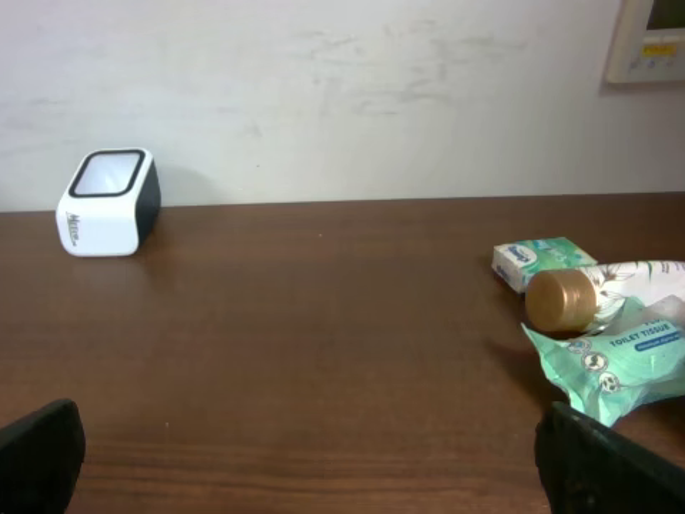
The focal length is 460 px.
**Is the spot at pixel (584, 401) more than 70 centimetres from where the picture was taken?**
No

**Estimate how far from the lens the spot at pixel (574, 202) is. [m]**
0.615

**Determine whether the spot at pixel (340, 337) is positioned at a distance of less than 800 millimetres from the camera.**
Yes

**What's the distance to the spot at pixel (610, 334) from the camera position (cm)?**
33.4

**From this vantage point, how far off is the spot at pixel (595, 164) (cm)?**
61.9

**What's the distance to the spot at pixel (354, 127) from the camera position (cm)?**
58.7

